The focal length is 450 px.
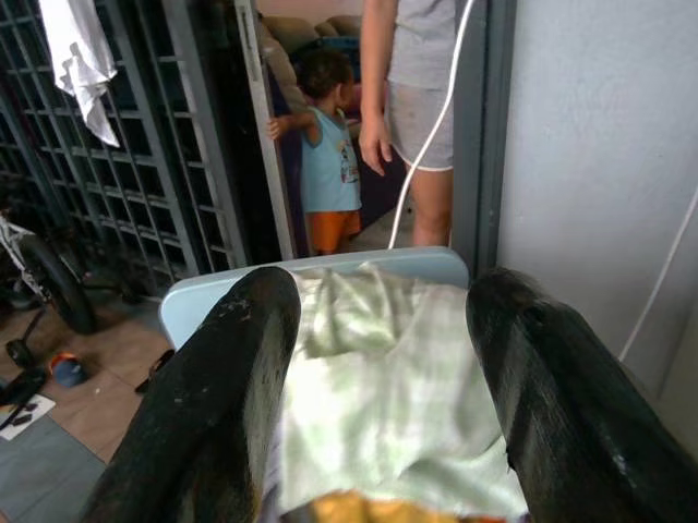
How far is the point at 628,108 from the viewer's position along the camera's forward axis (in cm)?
68.6

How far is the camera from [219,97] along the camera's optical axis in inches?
45.76

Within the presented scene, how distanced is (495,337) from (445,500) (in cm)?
24.5

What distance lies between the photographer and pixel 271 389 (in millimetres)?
78

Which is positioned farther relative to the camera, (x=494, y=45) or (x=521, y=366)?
(x=494, y=45)

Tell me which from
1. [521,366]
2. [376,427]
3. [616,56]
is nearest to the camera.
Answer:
[521,366]

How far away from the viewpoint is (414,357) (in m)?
0.308

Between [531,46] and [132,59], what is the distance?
967 mm

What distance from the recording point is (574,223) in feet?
2.650

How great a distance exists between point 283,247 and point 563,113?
89.8 centimetres

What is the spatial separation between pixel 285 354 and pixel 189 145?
1.299 m

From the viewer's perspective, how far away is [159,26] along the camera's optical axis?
112.9 centimetres

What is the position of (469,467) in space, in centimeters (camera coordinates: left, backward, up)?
(-7.4, -28.2, -13.6)

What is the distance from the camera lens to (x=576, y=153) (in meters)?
0.754

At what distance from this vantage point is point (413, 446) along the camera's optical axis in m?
0.281

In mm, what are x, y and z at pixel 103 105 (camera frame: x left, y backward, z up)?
(732, -1285, 442)

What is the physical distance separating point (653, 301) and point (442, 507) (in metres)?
0.701

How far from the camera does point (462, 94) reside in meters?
0.756

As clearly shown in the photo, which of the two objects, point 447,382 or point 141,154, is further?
point 141,154

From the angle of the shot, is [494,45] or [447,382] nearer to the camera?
[447,382]

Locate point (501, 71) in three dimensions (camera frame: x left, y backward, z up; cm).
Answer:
(-24.3, -72.6, 30.5)

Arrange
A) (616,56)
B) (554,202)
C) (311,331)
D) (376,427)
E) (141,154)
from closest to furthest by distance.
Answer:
(376,427) < (311,331) < (616,56) < (554,202) < (141,154)

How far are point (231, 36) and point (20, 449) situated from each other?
3.924 ft
